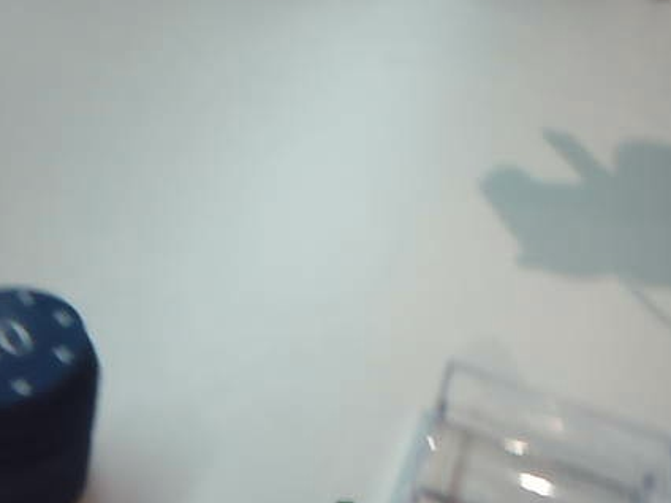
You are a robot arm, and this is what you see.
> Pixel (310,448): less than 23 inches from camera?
yes
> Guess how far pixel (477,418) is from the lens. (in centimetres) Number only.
24.6
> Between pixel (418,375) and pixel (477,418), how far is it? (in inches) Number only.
1.0
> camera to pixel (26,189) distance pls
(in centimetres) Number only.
31.6
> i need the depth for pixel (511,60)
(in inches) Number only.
19.2
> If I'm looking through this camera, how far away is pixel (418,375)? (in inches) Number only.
10.2
